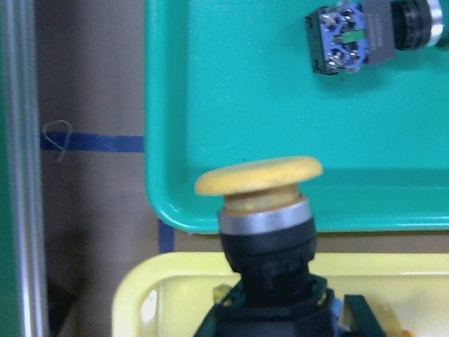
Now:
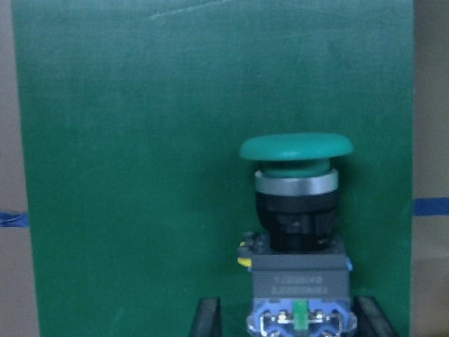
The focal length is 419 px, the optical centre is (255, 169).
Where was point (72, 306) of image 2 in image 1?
out of view
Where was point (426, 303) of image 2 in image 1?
[128, 233]
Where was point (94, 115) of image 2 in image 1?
out of view
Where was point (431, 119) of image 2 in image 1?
[129, 58]
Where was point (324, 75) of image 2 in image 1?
out of view
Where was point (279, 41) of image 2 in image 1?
out of view
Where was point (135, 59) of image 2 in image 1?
out of view
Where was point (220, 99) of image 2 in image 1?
out of view
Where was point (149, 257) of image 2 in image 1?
out of view
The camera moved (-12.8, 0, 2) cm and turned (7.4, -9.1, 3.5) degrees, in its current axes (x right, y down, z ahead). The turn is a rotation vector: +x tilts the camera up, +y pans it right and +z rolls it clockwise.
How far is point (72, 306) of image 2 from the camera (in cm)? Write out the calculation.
Same point in image 1: out of view, so can't triangulate
Estimated depth: about 16.7 cm
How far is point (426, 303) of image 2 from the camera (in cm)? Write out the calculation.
Same point in image 1: (128, 233)
Lens distortion: small
Without the rotation = (128, 233) rotated by (-7.4, 9.1, -3.5) degrees = (201, 292)
Disparity in x = 201 - 426 = -225 px
Pixels from centre = 201 - 255 = -54 px
Depth = (focal length * move right - pixels from centre * move ahead) / disparity = (419 * (-12.8) - (-54) * 2) / (-225) = (-5363.2 - (-108)) / (-225) = -5255.2 / (-225) = 23.4 cm
